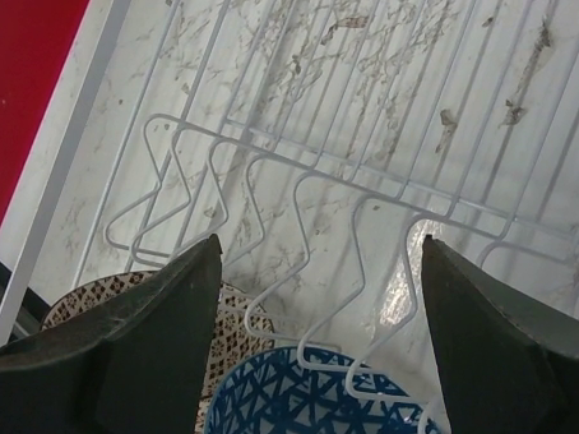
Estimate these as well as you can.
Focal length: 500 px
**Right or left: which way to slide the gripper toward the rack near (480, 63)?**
Right, no doubt.

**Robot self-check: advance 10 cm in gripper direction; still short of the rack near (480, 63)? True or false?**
true

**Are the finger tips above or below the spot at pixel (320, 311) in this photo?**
In the photo, the finger tips are above the spot at pixel (320, 311).

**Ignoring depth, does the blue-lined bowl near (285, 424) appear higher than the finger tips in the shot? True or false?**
False.

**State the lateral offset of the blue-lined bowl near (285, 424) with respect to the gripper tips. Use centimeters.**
I'd say 1.9 cm left.

